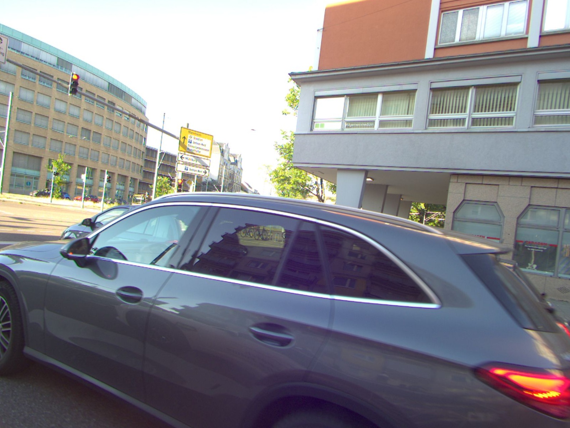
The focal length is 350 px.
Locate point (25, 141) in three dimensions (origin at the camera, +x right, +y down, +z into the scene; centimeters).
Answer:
(-4443, -1183, 5921)

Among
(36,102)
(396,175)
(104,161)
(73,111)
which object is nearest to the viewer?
(396,175)

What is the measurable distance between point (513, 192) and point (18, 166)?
71.2 metres

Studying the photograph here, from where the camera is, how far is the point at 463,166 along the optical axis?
13.2 metres

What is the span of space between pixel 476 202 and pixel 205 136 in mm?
14623

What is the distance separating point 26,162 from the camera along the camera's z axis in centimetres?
5996

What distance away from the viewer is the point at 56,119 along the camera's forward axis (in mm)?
63165

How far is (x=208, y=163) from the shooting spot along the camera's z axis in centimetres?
2115

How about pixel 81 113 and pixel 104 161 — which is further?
pixel 104 161

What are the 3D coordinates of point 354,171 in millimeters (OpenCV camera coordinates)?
(3023, -1782, 15508)

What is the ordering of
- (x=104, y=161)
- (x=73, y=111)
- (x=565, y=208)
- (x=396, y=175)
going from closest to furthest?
(x=565, y=208), (x=396, y=175), (x=73, y=111), (x=104, y=161)

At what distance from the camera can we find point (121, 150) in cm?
7907

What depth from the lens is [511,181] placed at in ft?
41.9

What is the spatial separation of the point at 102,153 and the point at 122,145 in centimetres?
686

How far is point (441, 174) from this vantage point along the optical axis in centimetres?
1403

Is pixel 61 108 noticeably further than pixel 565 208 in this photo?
Yes

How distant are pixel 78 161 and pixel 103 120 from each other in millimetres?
10335

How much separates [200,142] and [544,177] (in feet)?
54.0

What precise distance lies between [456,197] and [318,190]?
16.4 metres

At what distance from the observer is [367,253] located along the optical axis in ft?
5.98

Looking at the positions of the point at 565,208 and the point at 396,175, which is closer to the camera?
the point at 565,208

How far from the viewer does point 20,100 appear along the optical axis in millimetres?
58015

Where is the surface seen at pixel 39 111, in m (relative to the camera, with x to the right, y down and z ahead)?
(-42.78, -17.12, 60.38)
